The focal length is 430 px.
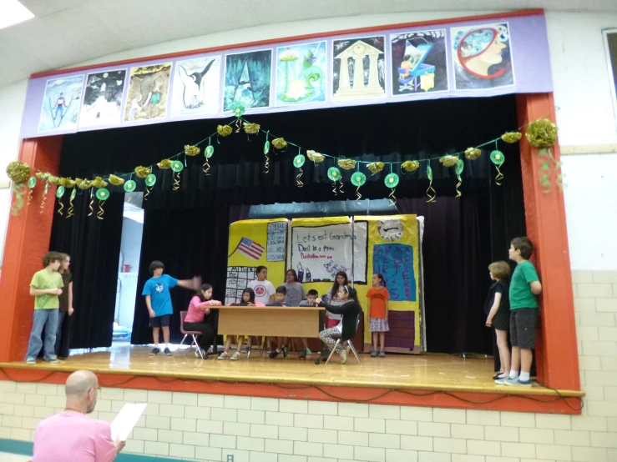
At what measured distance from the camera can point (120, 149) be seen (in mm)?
6219

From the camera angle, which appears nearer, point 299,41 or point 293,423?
point 293,423

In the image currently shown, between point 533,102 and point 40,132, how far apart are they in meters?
5.77

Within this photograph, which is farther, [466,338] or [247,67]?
[466,338]

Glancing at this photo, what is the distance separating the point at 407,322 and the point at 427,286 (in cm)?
87

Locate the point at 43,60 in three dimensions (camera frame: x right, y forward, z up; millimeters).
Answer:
(-3383, 5520, 2183)

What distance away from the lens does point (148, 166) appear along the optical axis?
614 cm

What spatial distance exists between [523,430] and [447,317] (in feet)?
13.4

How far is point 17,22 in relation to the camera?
4.92m

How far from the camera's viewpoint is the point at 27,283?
212 inches

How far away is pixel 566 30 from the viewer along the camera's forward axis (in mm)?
4305

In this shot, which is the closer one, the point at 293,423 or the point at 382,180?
the point at 293,423

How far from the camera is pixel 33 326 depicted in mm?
5070

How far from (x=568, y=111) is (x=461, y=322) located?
434 centimetres

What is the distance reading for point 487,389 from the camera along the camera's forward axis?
12.2 feet

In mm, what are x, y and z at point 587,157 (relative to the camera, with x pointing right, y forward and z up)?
(2621, 4059, 695)

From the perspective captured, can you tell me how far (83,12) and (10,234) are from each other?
2837 mm

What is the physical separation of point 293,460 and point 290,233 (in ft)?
16.0

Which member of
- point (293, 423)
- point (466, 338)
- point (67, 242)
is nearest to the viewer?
point (293, 423)

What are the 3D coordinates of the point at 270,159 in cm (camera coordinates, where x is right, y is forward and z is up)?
(-51, 591, 98)

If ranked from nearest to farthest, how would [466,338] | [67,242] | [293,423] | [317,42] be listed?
[293,423], [317,42], [67,242], [466,338]

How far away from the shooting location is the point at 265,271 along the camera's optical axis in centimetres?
709

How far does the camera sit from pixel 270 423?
13.3ft
